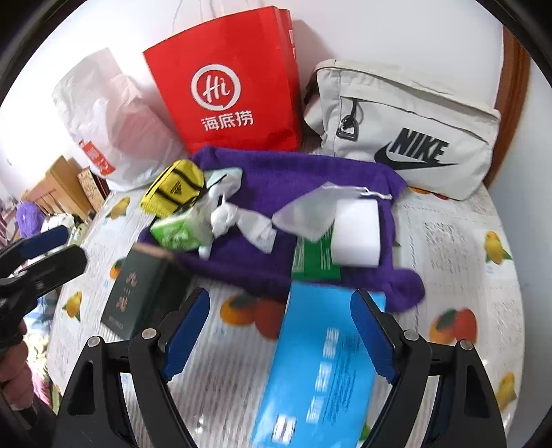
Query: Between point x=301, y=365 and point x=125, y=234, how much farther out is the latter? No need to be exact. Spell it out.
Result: nineteen centimetres
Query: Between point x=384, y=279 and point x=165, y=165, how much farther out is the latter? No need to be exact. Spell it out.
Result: eighteen centimetres
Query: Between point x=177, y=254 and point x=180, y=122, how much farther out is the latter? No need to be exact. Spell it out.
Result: nine centimetres
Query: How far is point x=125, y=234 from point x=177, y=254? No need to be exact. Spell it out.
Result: twenty centimetres
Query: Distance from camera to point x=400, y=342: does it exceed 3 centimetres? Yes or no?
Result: yes
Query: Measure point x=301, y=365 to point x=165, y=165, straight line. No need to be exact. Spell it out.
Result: forty-two centimetres
